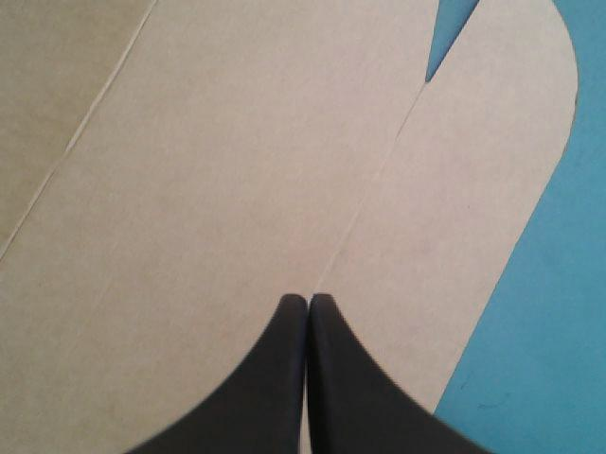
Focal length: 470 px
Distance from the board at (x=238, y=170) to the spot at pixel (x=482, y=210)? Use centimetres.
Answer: 16.1 cm
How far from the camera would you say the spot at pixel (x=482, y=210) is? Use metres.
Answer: 0.306 m
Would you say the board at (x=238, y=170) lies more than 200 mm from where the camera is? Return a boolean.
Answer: true
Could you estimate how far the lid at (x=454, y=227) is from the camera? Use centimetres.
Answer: 30.5 cm
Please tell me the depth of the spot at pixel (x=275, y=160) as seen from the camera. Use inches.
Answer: 12.1 in
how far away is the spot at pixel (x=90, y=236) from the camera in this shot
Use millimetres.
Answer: 301 mm
